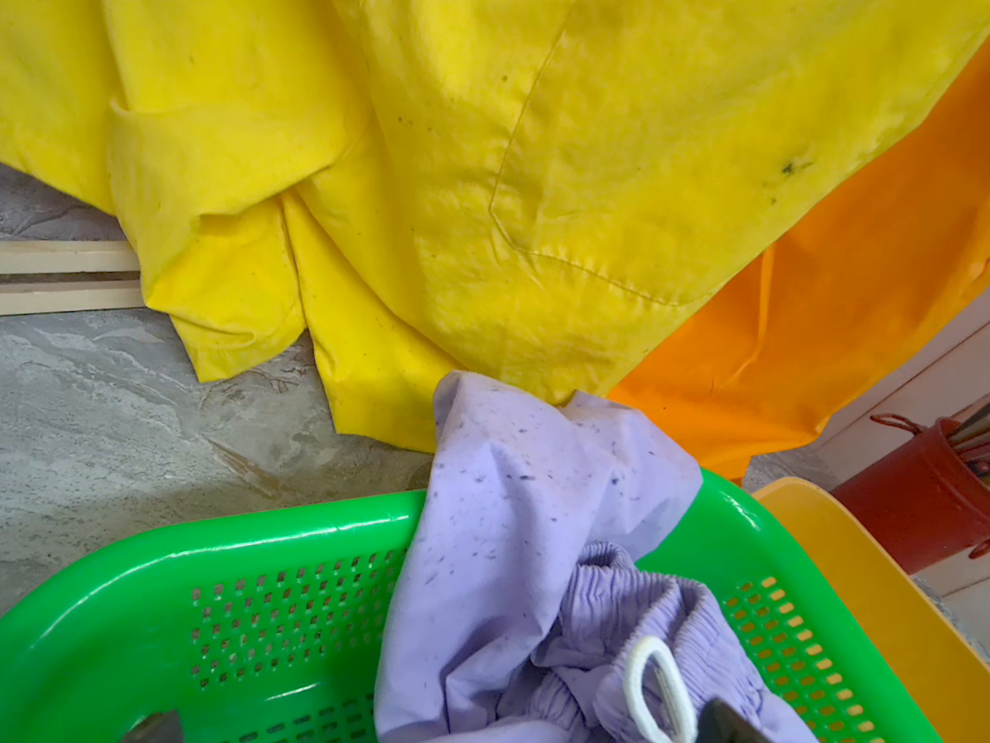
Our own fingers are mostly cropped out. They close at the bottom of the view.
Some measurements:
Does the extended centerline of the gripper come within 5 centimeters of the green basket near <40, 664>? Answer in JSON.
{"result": false}
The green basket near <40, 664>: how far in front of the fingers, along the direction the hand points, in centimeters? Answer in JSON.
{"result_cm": 4.0}
